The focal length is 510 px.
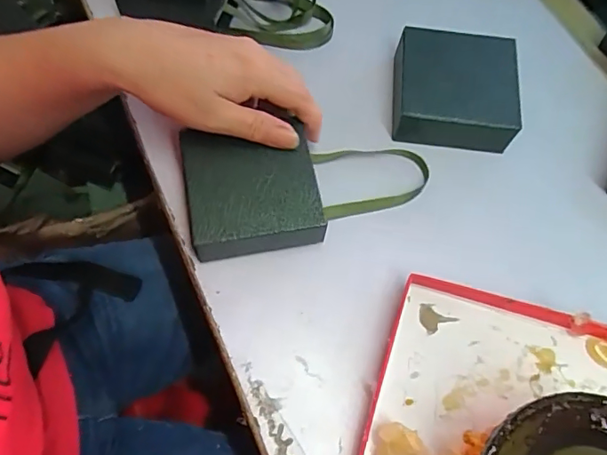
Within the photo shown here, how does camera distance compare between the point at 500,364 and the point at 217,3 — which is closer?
the point at 500,364

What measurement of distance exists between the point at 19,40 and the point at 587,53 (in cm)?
47.1

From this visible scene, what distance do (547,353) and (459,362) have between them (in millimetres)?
59

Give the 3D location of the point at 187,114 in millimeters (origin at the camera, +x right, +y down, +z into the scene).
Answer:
(-73, -72, 320)

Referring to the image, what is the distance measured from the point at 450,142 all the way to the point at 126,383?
13.79 inches

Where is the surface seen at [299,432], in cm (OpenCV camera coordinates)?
(-0.3, 12.9, 32.1)

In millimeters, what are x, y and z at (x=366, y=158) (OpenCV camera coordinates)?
(50, -55, 406)

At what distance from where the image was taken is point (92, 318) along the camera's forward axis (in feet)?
1.573

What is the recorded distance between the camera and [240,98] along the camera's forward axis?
33.6 centimetres

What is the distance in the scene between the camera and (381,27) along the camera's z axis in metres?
0.752

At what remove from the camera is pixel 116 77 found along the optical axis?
317mm

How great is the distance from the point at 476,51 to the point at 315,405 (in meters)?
0.303

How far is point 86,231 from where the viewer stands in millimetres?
644

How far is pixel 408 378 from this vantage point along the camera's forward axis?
335 millimetres

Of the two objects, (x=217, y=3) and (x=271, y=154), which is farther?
(x=217, y=3)

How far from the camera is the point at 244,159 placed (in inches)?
13.94

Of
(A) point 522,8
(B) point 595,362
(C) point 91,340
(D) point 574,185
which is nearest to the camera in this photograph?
(B) point 595,362

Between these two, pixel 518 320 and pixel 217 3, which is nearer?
pixel 518 320

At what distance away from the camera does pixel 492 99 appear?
415 mm

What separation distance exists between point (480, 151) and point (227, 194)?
210mm

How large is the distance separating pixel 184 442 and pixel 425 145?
0.346 metres

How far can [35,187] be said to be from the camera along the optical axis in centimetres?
68.8

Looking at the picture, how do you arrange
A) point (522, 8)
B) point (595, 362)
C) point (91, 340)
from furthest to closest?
point (522, 8)
point (91, 340)
point (595, 362)
